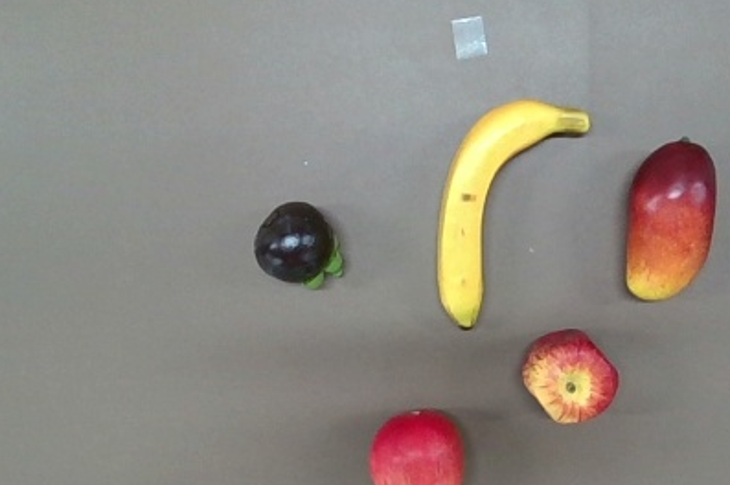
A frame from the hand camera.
| the red-yellow mango-like fruit at (673, 190) end-to-end length | 12 cm. |
| depth reading for the banana | 53 cm. |
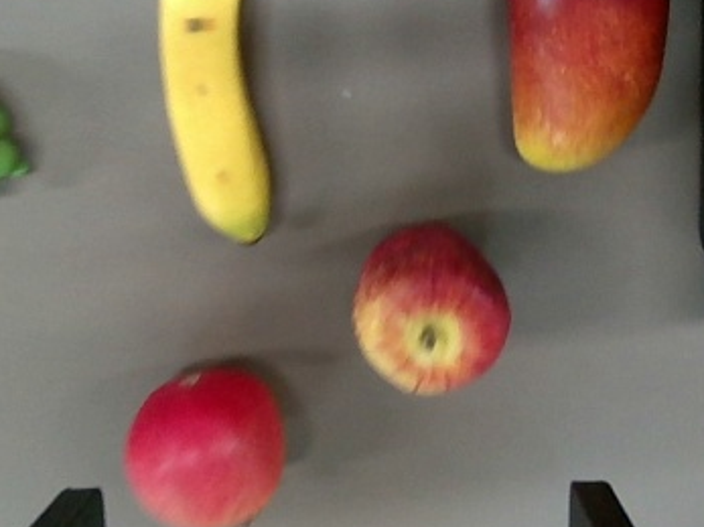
| depth reading for the apple at (433, 313) | 33 cm. |
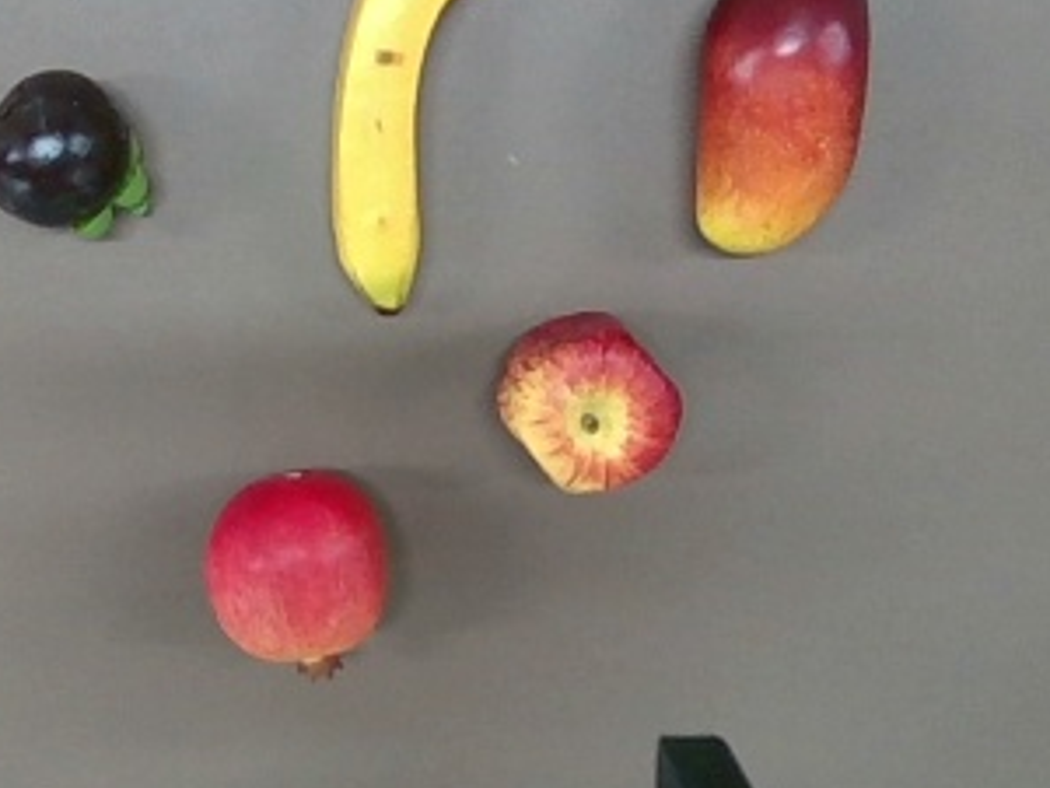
| depth reading for the apple at (586, 394) | 52 cm. |
